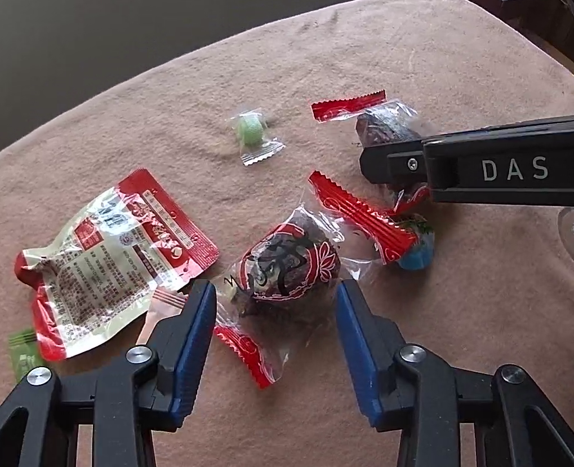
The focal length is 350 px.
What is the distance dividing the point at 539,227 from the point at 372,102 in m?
0.127

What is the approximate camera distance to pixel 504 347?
13.7cm

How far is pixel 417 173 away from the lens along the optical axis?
14.3 cm

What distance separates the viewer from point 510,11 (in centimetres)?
50.7

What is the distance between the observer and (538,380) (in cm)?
12.7

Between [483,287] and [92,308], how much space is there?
0.192m

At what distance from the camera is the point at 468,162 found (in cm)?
8.6

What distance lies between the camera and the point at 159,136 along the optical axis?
0.205m

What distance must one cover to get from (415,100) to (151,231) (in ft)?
0.635

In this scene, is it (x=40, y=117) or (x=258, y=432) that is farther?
(x=40, y=117)

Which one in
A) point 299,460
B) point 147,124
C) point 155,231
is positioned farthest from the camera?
point 147,124

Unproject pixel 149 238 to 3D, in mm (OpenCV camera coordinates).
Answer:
(-70, 4, 168)

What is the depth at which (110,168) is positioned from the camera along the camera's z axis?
0.194m

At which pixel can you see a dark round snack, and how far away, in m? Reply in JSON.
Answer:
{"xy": [288, 270], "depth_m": 0.118}

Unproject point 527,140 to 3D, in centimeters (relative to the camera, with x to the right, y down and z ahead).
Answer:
(6.0, -2.1, 6.9)

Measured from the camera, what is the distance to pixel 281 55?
247 millimetres

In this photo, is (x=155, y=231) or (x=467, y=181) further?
(x=155, y=231)

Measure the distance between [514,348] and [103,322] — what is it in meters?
0.196

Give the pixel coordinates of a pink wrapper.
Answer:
(161,309)

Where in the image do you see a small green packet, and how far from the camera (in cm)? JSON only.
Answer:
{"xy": [26, 352], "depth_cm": 13.3}
